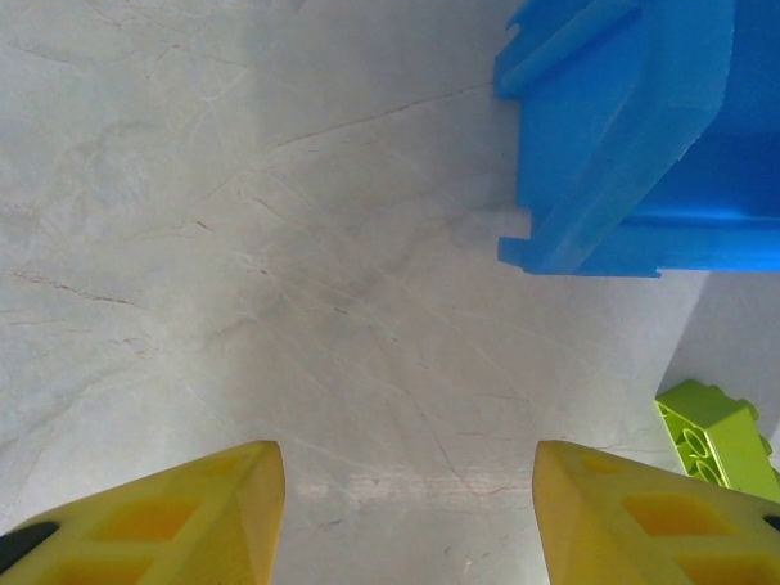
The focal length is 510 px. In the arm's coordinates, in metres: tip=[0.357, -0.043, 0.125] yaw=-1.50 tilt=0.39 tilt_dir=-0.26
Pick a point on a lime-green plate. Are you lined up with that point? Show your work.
Lime-green plate: at (713, 437)
Spot straight below the gripper: (369, 346)
Error right in the picture: about 0.125 m
Error up in the picture: about -0.033 m
Picture right, in the arm's axes = (cos(yaw), sin(yaw)) = (cos(-1.50), sin(-1.50)) = (0.071, -0.997)
Picture up, in the arm's axes = (-sin(yaw), cos(yaw)) = (0.997, 0.071)
Move = error right * picture right + error up * picture up = 0.125 * (0.071, -0.997) + (-0.033) * (0.997, 0.071) = (-0.024, -0.127) m
Goal = tip + move = (0.357, -0.043) + (-0.024, -0.127) = (0.333, -0.170) m
Distance to move = sqrt((-0.024)^2 + (-0.127)^2) = 0.129 m
Lined up (within 0.02 m)? 0.129 >= 0.02, so no
